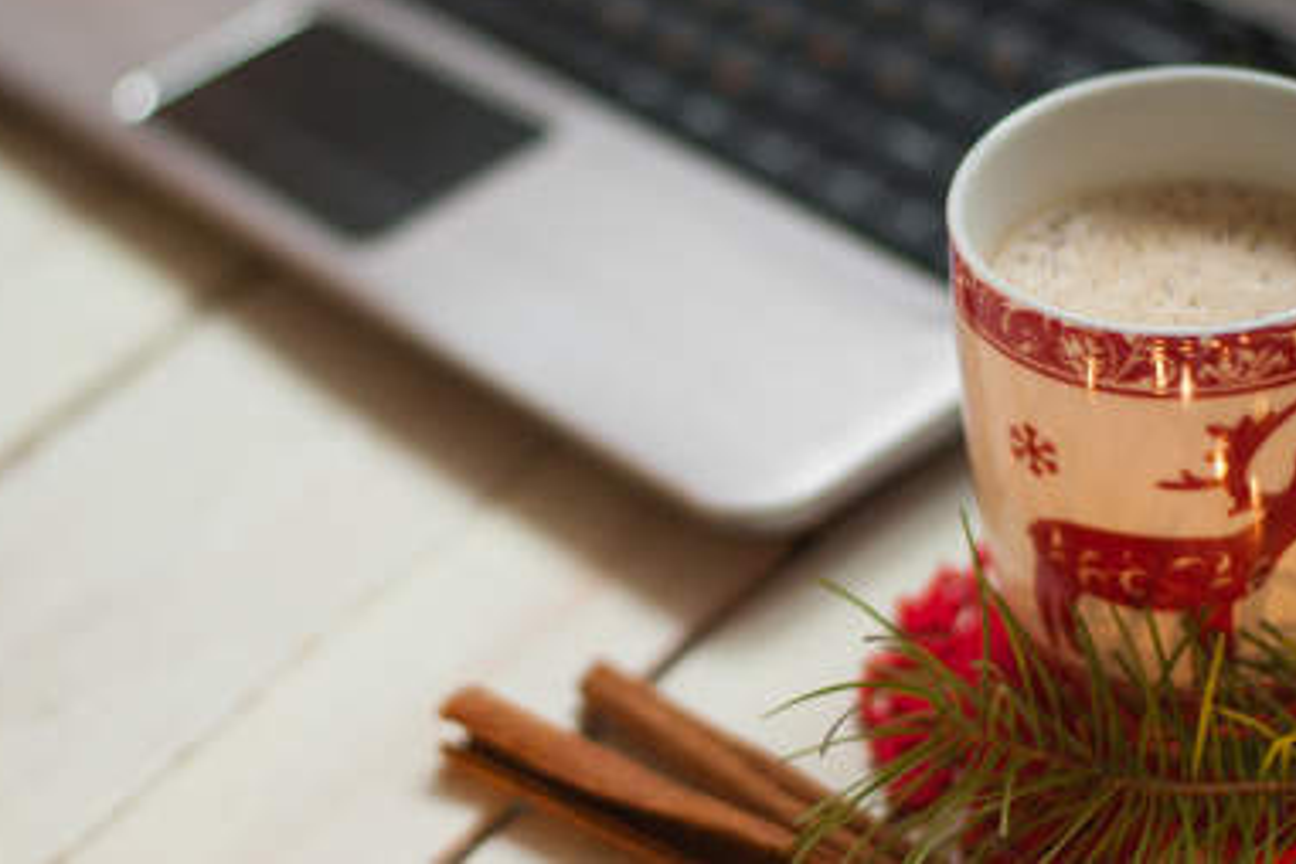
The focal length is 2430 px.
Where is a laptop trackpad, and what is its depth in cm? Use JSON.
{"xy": [345, 127], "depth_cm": 61.9}
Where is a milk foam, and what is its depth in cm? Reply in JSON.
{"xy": [1185, 253], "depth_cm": 44.1}
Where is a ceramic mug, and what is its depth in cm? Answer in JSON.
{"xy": [1229, 403], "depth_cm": 40.0}
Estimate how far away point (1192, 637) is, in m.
0.426
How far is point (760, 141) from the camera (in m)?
0.594
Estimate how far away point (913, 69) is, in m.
0.597
